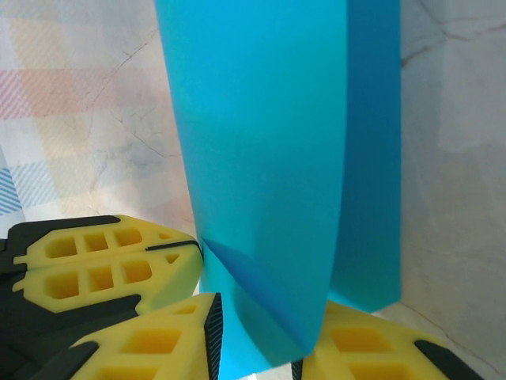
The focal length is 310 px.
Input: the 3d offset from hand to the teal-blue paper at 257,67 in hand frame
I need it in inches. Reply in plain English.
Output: Should be 0.0 inches to the right, 2.6 inches up and 0.4 inches forward.
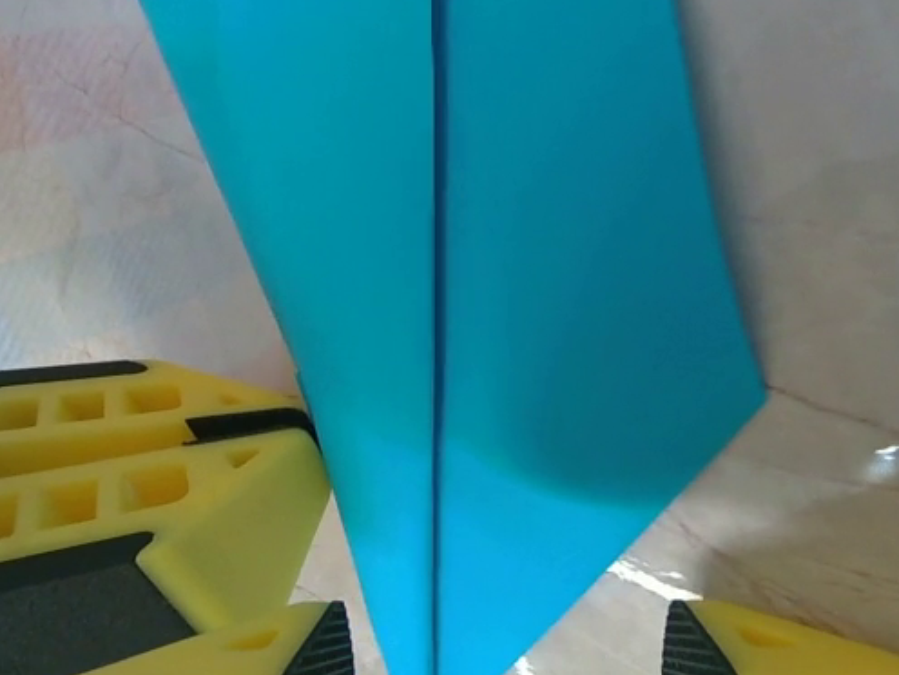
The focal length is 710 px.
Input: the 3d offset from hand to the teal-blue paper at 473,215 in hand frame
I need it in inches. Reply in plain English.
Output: Should be 0.2 inches to the left, 2.0 inches up and 0.8 inches forward.
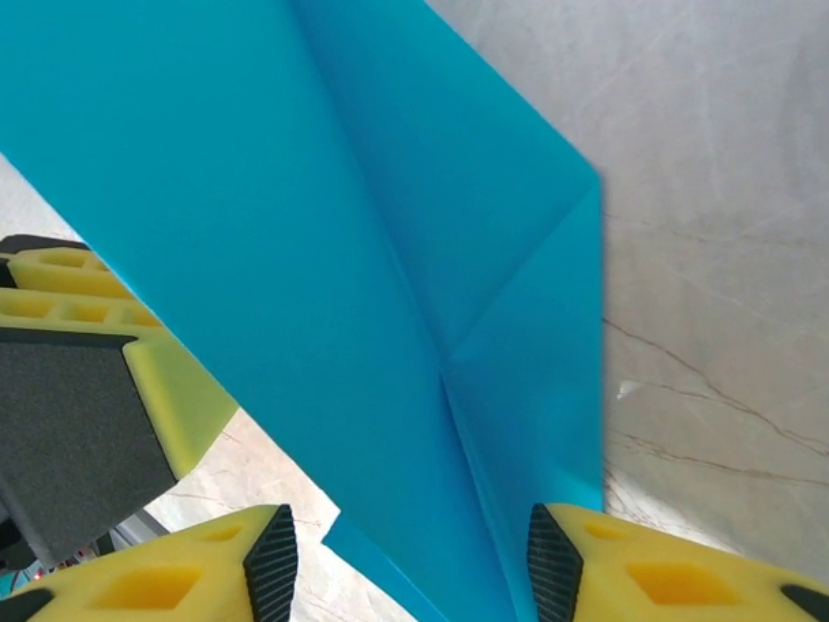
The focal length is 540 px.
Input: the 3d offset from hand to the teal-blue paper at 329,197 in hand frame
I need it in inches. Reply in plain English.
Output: Should be 0.6 inches to the left, 1.9 inches up and 1.5 inches forward.
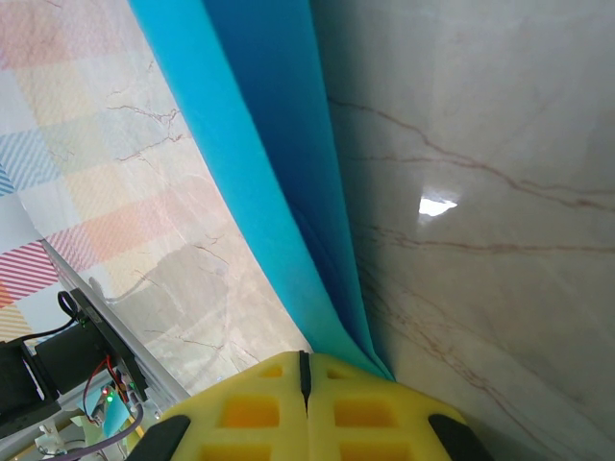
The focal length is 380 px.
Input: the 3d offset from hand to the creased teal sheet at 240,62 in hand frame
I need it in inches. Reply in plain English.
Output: Should be 0.4 inches to the left, 2.8 inches up and 0.4 inches back.
